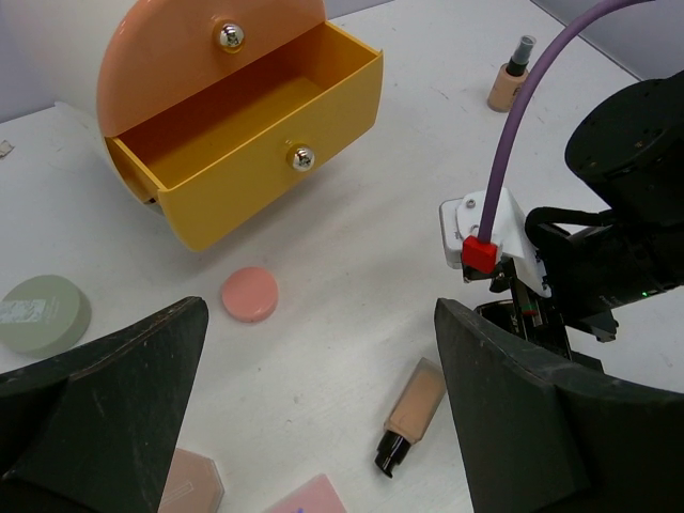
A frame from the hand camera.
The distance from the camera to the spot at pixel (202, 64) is 31 centimeters.
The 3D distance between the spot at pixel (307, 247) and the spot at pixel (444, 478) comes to 26 centimeters.
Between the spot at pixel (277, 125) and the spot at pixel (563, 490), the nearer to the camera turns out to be the spot at pixel (563, 490).
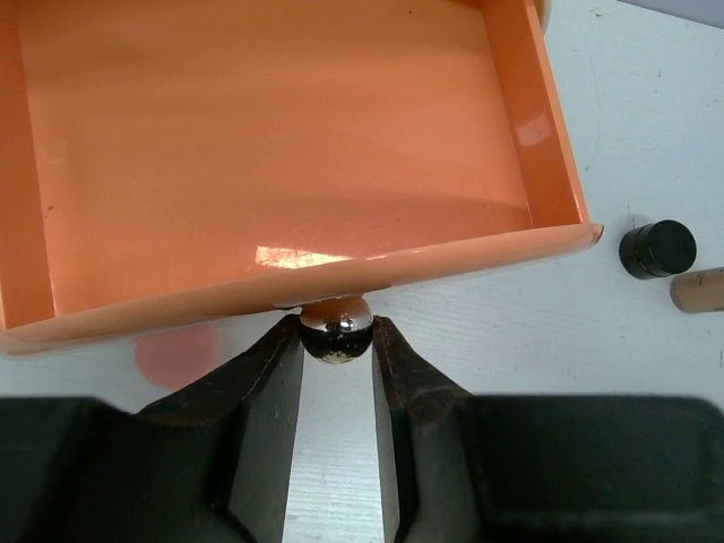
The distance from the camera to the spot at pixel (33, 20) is 15 centimeters.
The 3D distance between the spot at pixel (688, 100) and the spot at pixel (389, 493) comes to 51 centimeters.
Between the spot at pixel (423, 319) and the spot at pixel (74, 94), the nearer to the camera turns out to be the spot at pixel (74, 94).
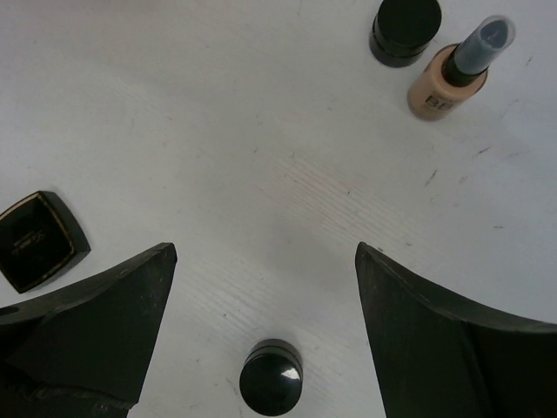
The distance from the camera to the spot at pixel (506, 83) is 26 centimeters.
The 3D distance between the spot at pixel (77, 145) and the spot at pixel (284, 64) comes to 19 centimeters.
